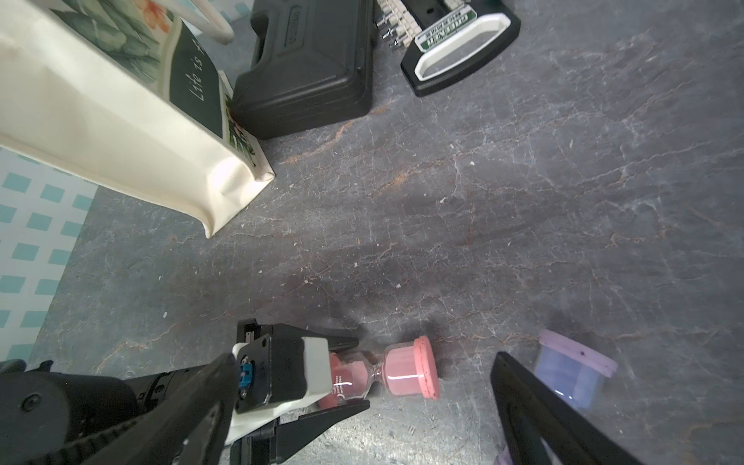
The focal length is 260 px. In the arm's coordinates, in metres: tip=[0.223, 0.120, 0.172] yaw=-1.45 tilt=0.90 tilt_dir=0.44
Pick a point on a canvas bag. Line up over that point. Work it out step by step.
Canvas bag: at (100, 120)
Going straight down, the gripper lands at: (425, 353)
Error right in the image ≈ -0.268 m
Error up in the image ≈ 0.185 m
Image right, in the arm's axes = (cos(yaw), sin(yaw)) = (cos(-1.45), sin(-1.45)) = (0.121, -0.993)
Image up, in the arm's axes = (-sin(yaw), cos(yaw)) = (0.993, 0.121)
Move = error right * image right + error up * image up = -0.268 * (0.121, -0.993) + 0.185 * (0.993, 0.121) = (0.151, 0.289) m
Target = tip + move = (0.223, 0.120) + (0.151, 0.289) = (0.374, 0.409) m
Length of the move = sqrt(0.151^2 + 0.289^2) = 0.326 m
Lined up before the move (within 0.02 m)? 0.326 >= 0.02, so no
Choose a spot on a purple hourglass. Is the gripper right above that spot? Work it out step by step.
Purple hourglass: at (572, 376)
Going straight down, the gripper lands at: (425, 353)
Error right in the image ≈ 0.094 m
Error up in the image ≈ -0.010 m
Image right, in the arm's axes = (cos(yaw), sin(yaw)) = (cos(-1.45), sin(-1.45)) = (0.121, -0.993)
Image up, in the arm's axes = (-sin(yaw), cos(yaw)) = (0.993, 0.121)
Move = error right * image right + error up * image up = 0.094 * (0.121, -0.993) + (-0.010) * (0.993, 0.121) = (0.001, -0.095) m
Target = tip + move = (0.223, 0.120) + (0.001, -0.095) = (0.224, 0.025) m
Length of the move = sqrt(0.001^2 + (-0.095)^2) = 0.095 m
Lined up (within 0.02 m)? 0.095 >= 0.02, so no
